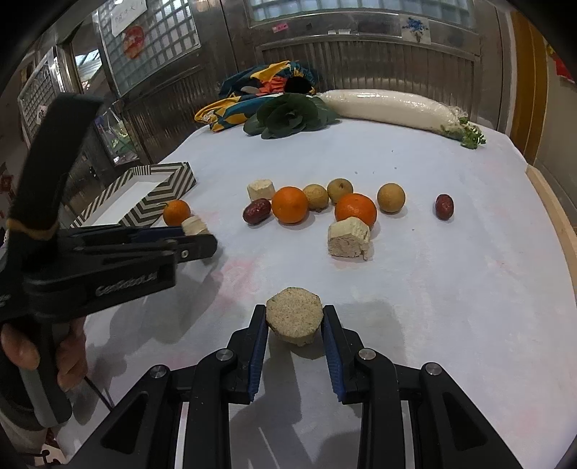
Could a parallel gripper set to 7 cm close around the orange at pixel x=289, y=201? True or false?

true

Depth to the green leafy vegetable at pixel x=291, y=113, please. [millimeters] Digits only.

349

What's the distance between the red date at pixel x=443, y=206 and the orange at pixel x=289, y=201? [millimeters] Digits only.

141

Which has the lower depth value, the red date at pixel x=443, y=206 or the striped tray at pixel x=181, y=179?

red date

